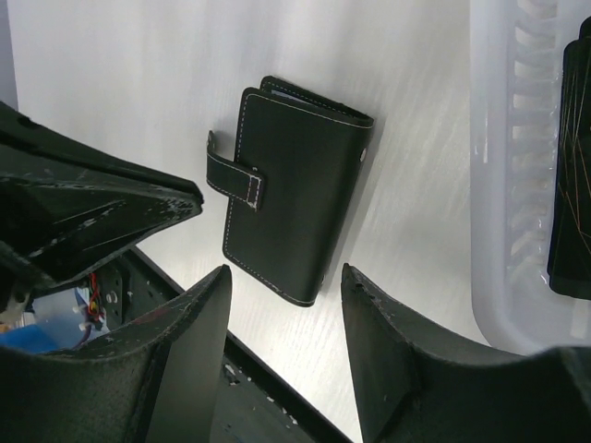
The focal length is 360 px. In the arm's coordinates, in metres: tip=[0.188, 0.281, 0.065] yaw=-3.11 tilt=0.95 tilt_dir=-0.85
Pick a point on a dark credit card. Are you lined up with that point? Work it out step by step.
Dark credit card: at (572, 185)
Going straight down, the gripper lands at: (356, 248)
Error right in the image ~ 0.087 m
Error up in the image ~ 0.039 m
Image right, in the arm's axes = (cos(yaw), sin(yaw)) = (cos(-3.11), sin(-3.11)) = (-1.000, -0.032)
Image up, in the arm's axes = (-sin(yaw), cos(yaw)) = (0.032, -1.000)
Move = error right * image right + error up * image up = 0.087 * (-1.000, -0.032) + 0.039 * (0.032, -1.000) = (-0.086, -0.042) m
Goal = tip + move = (0.188, 0.281) + (-0.086, -0.042) = (0.102, 0.239) m
Length of the move = sqrt((-0.086)**2 + (-0.042)**2) = 0.096 m
Lined up (within 0.02 m)? 0.096 >= 0.02, so no
